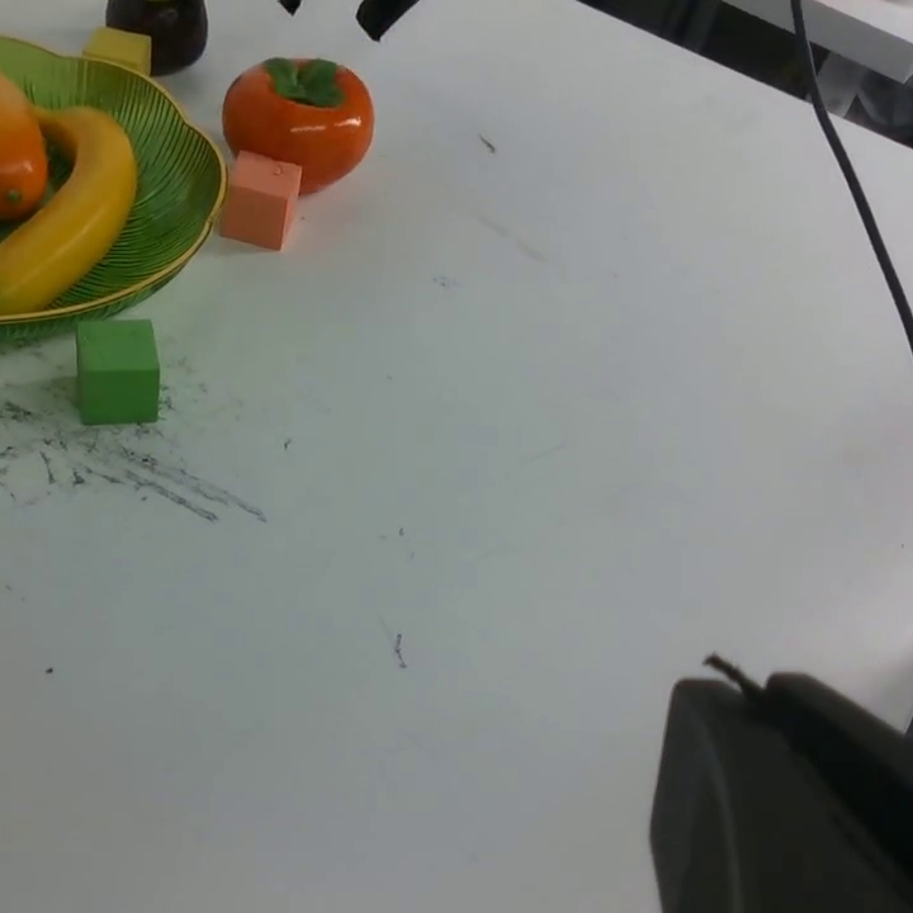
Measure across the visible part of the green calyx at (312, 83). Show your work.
Real size ≈ 3.6 cm
Edges: (273, 83), (337, 83)
Size in the image = 337 − 273 = 64 px
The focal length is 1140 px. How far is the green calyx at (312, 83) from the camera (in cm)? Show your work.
Distance = focal length × real size / size in the image = 1140 × 3.6 / 64 = 64.1 cm
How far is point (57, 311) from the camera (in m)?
0.521
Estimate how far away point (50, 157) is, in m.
0.612
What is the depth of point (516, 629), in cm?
49.1
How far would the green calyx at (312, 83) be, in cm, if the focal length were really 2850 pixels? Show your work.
Distance = focal length × real size / size in the image = 2850 × 3.6 / 64 = 160.3 cm
